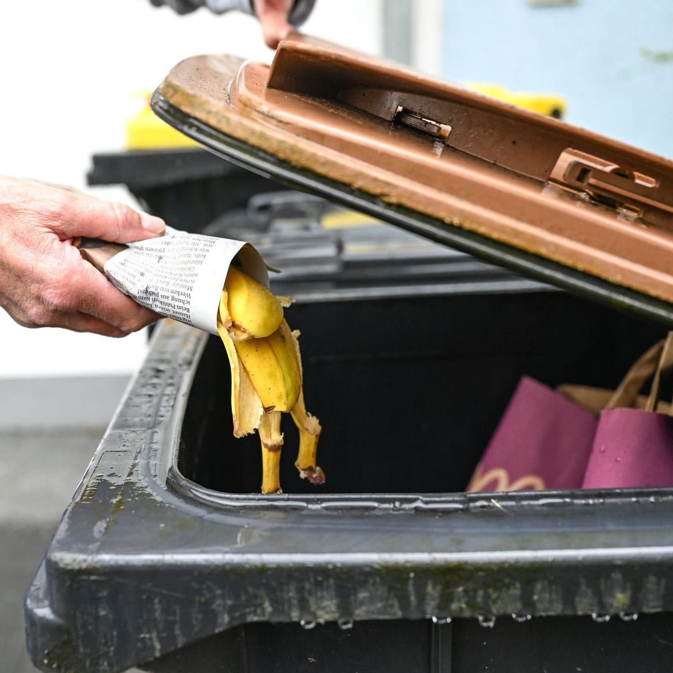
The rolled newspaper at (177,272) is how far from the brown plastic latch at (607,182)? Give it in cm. approx. 30.7 cm
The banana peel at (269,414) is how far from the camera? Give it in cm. approx. 81.0 cm
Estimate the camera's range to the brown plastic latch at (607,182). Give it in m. approx. 0.803 m
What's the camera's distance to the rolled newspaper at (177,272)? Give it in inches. approx. 31.2 in
